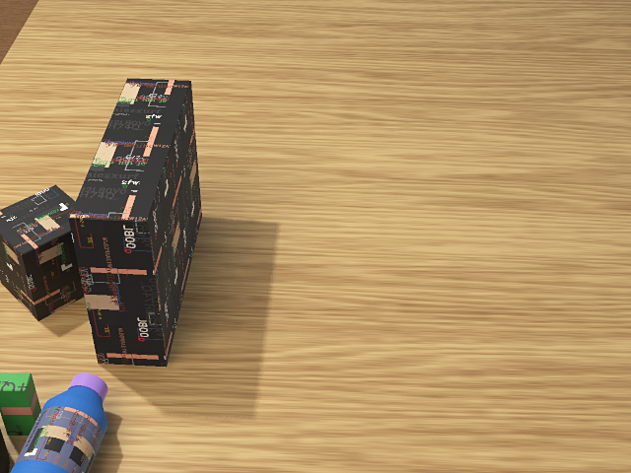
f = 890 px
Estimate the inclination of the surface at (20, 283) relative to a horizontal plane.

Around 90 degrees.

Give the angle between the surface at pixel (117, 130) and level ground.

Around 0 degrees.

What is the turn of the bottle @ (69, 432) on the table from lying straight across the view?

Around 81 degrees.

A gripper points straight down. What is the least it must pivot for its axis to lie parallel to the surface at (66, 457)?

Around 52 degrees.

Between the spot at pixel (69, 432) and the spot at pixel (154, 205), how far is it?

Around 18.2cm.

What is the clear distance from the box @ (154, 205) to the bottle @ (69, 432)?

Around 4.5cm.

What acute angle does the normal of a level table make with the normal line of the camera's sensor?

Around 50 degrees.

